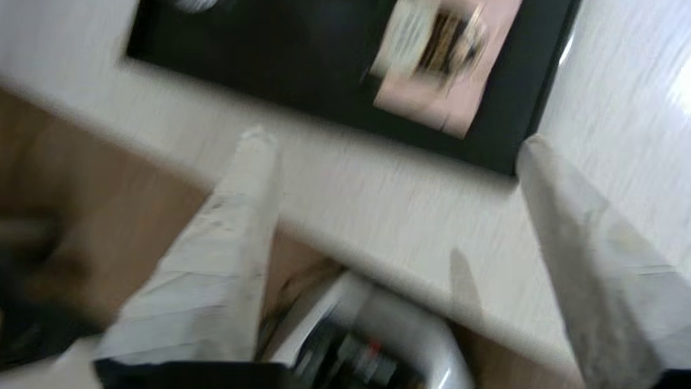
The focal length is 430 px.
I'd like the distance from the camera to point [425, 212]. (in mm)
Around 260 millimeters.
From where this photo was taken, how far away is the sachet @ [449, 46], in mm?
Around 244 millimeters.
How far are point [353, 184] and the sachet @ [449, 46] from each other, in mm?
Around 104 millimeters.
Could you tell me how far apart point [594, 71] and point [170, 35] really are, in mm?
Around 325 millimeters.
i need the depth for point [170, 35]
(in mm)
Around 365 millimeters.
